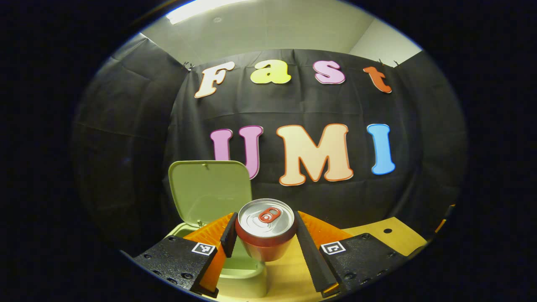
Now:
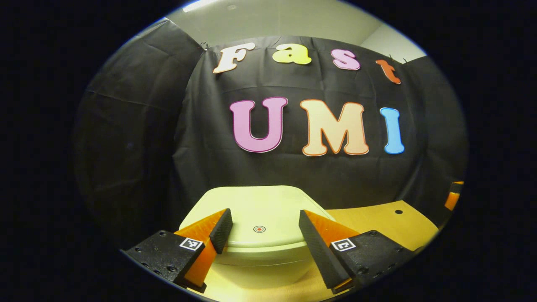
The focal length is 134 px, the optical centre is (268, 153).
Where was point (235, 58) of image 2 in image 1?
[214, 81]
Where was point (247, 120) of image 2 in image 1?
[226, 150]
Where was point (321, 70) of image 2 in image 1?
[301, 88]
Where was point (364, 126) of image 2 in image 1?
[348, 149]
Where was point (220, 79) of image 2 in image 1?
[201, 105]
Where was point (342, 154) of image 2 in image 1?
[323, 181]
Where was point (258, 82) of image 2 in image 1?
[235, 109]
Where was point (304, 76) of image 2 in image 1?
[282, 97]
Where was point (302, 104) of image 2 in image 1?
[278, 131]
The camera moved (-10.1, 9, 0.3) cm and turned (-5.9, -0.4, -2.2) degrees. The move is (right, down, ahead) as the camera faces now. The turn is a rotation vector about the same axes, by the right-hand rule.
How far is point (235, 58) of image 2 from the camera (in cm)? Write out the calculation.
In image 1: (214, 81)
Lens distortion: too large to triangulate
Estimated depth ≈ 63.0 cm
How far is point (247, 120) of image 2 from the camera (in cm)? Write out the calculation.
In image 1: (226, 150)
Lens distortion: too large to triangulate
Estimated depth ≈ 64.7 cm
